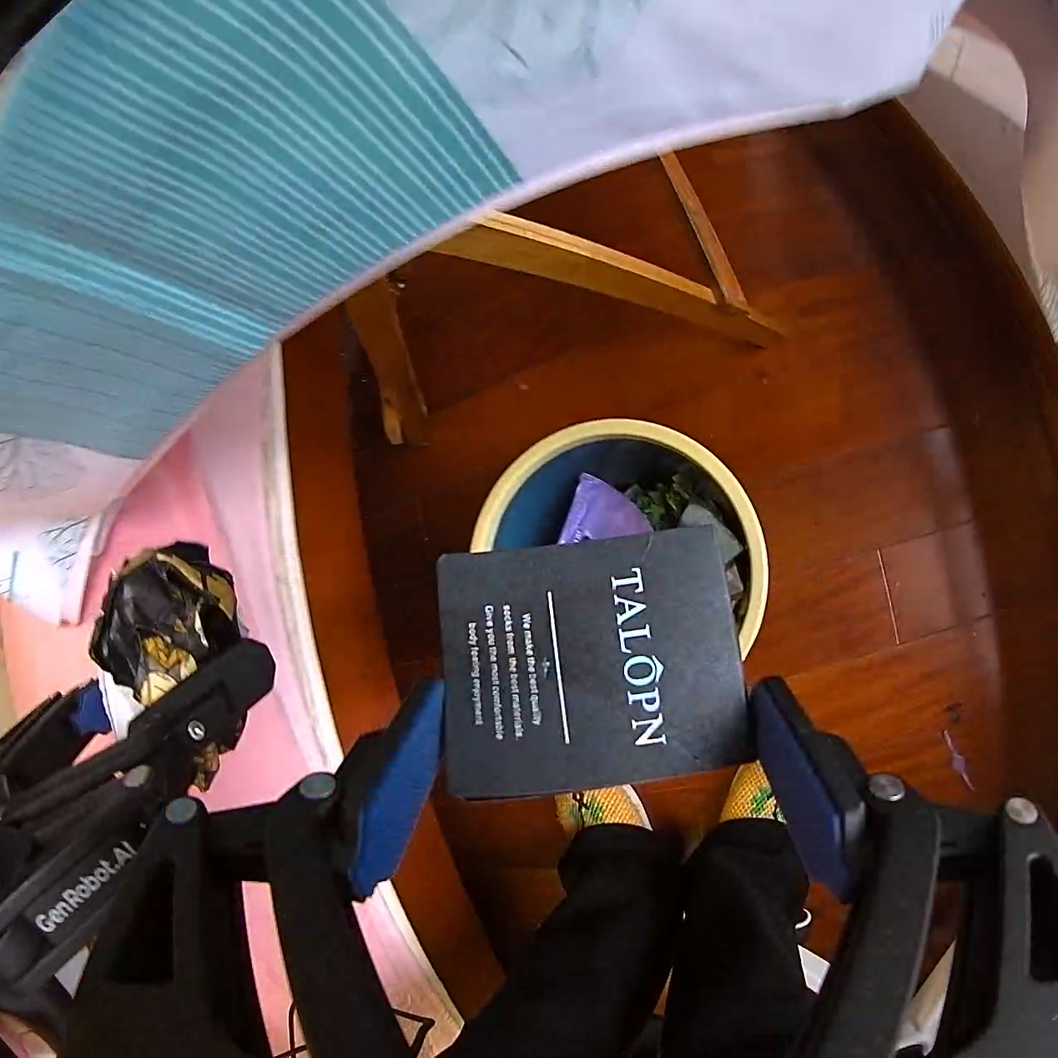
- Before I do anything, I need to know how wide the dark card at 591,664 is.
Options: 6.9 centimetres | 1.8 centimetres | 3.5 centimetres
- 6.9 centimetres
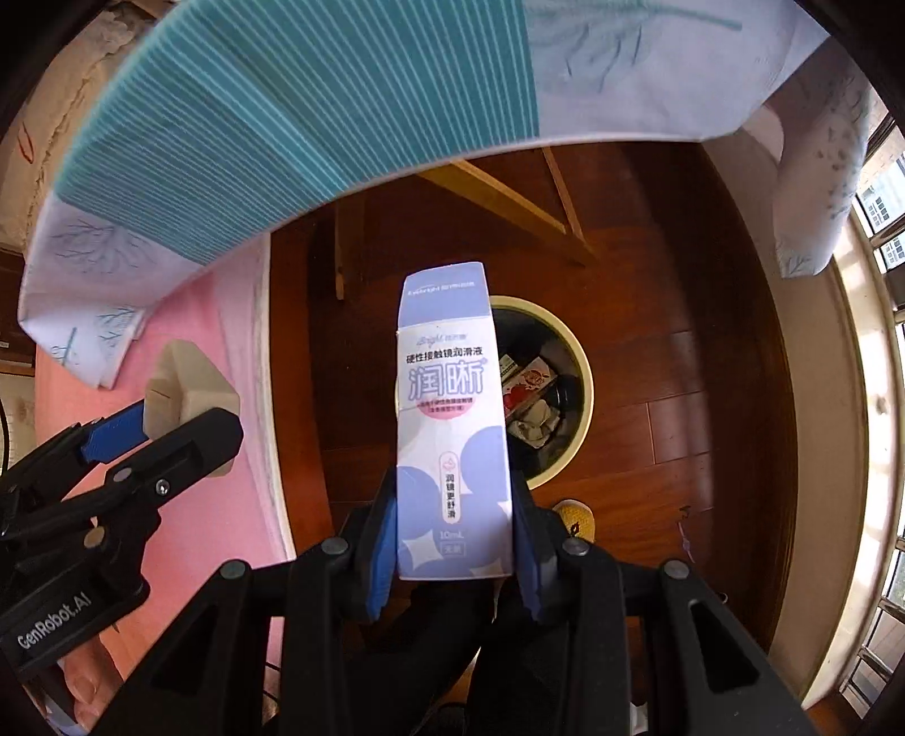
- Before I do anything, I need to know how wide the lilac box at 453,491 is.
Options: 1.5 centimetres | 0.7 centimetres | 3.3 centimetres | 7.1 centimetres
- 3.3 centimetres
